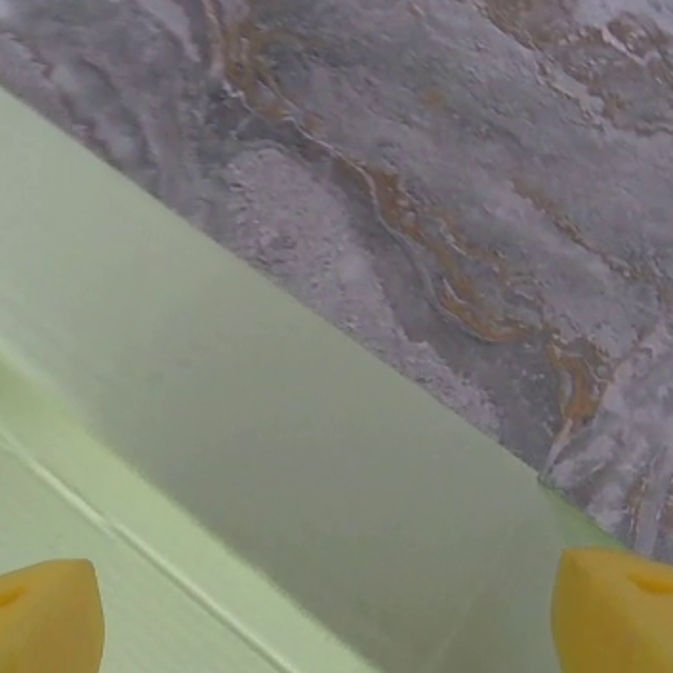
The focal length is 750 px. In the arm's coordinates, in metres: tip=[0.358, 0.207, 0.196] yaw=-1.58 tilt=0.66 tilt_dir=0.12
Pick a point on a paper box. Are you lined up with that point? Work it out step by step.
Paper box: pixel (313, 546)
Where the gripper would land if it went straight down: (331, 582)
Offset right in the image ≈ -0.003 m
Offset up in the image ≈ 0.005 m
Image right, in the arm's axes = (cos(yaw), sin(yaw)) = (cos(-1.58), sin(-1.58)) = (-0.009, -1.000)
Image up, in the arm's axes = (-sin(yaw), cos(yaw)) = (1.000, -0.009)
Move = offset right × image right + offset up × image up = -0.003 × (-0.009, -1.000) + 0.005 × (1.000, -0.009) = (0.005, 0.003) m
Target = tip + move = (0.358, 0.207) + (0.005, 0.003) = (0.363, 0.210) m
Distance to move = √(0.005² + 0.003²) = 0.006 m
Lined up (within 0.02 m)? 0.006 < 0.02, so yes
